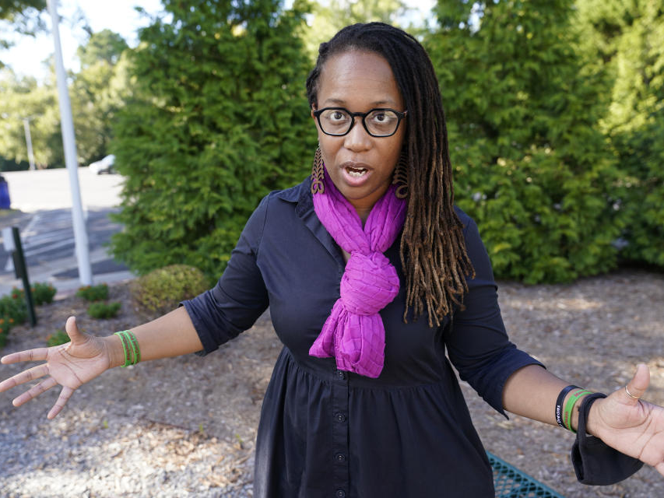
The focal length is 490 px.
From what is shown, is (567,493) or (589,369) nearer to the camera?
(567,493)

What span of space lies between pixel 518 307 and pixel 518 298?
0.34 meters

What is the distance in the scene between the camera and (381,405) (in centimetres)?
138

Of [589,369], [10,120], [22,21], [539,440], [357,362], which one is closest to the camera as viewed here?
[357,362]

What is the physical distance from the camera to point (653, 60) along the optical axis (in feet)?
29.2

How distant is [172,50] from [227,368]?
3.37 meters

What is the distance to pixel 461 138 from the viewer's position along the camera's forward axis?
6.33 m

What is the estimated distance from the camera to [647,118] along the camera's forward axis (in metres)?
6.52

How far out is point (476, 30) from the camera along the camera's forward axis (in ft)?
20.8

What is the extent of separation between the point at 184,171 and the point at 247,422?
9.31ft

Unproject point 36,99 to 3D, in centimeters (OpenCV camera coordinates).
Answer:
(-2226, -1122, 3664)

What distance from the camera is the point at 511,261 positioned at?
626cm

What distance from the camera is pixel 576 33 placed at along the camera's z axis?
613 cm

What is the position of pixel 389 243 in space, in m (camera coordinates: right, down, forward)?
(0.17, -0.02, 1.41)

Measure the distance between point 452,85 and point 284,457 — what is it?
578 centimetres

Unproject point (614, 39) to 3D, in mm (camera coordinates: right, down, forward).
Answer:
(5860, -4351, 10089)

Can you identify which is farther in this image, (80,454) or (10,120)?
(10,120)

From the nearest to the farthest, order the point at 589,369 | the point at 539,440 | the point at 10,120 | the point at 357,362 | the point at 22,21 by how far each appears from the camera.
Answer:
the point at 357,362
the point at 539,440
the point at 589,369
the point at 22,21
the point at 10,120

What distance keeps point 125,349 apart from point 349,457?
75 centimetres

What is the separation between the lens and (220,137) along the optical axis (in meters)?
5.13

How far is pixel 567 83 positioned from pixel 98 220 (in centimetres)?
1289

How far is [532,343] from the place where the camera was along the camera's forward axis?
4741mm

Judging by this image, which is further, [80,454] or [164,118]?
[164,118]
